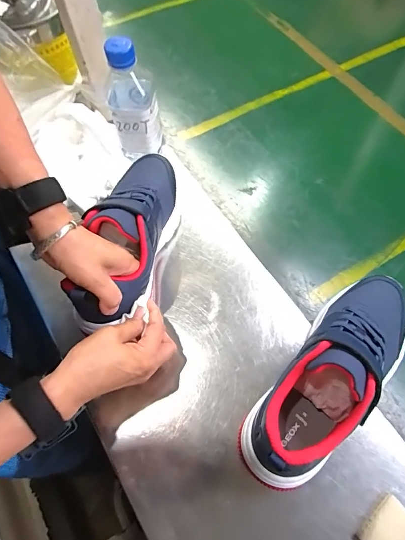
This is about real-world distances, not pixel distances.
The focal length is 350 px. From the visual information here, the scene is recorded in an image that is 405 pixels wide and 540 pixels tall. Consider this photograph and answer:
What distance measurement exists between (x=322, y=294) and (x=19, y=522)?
80.4 centimetres

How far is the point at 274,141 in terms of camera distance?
1.946ft

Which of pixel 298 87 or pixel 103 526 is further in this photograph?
pixel 103 526

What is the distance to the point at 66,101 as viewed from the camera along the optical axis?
1.736 ft

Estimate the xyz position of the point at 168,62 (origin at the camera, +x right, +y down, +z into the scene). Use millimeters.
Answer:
(-63, -396, 694)

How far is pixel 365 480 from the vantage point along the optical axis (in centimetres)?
33.1

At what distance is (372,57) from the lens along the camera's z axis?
2.284 ft

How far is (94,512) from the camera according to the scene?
861mm

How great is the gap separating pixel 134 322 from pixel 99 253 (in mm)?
81

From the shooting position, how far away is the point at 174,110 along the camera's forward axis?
635 millimetres

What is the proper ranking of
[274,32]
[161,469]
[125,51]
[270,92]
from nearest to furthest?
[161,469] → [125,51] → [270,92] → [274,32]

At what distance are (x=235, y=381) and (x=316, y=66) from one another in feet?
2.005

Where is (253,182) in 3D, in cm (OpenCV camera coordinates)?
(8.2, -13.6, 55.3)

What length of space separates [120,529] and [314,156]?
925mm

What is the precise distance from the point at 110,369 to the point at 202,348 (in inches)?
4.98

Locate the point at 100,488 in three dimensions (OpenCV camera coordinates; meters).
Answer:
(-0.270, 0.586, 0.901)

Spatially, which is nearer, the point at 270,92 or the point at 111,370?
the point at 111,370

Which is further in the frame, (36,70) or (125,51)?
(36,70)

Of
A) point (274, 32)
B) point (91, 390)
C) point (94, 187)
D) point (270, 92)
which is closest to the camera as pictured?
point (91, 390)

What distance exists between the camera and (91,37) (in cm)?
45.7

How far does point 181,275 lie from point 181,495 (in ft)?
0.806

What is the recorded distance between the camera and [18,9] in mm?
527

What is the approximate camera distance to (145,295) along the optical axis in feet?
1.245
